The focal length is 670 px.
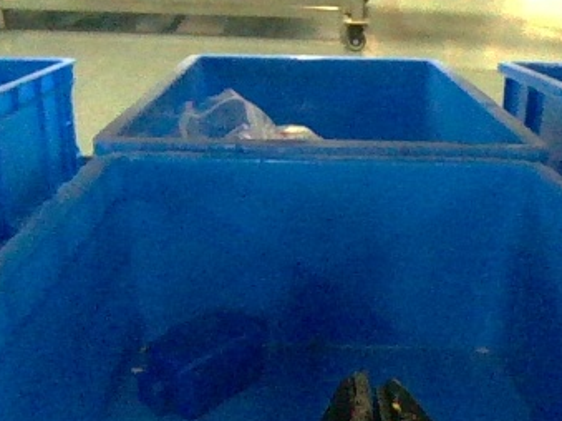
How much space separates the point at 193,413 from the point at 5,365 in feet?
0.572

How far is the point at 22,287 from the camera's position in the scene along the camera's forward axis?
1.060 ft

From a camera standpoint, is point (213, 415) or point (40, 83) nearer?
point (213, 415)

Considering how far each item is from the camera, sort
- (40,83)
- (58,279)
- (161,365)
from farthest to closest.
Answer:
1. (40,83)
2. (161,365)
3. (58,279)

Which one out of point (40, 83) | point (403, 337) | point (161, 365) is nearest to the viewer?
point (161, 365)

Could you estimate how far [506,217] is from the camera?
485mm

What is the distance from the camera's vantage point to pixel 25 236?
350 millimetres

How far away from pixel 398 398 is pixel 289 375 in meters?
0.420

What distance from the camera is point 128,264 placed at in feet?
1.659

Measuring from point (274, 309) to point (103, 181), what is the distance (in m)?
0.164

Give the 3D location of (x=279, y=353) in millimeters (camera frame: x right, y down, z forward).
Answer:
(-1, 114, 522)

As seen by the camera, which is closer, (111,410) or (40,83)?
(111,410)

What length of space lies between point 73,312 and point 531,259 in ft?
0.990

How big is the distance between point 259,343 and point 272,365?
36mm

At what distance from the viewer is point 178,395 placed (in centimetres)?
44.2

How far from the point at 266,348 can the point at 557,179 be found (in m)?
0.253

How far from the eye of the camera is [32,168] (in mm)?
818

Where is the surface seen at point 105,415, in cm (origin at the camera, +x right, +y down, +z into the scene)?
(-11.9, 13.9, 44.7)

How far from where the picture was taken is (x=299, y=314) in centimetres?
52.4

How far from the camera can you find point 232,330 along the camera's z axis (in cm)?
47.5

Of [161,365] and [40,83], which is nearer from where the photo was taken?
[161,365]

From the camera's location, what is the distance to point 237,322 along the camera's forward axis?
19.04 inches

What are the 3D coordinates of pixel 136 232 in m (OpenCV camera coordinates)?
(-0.108, 0.017, 0.506)
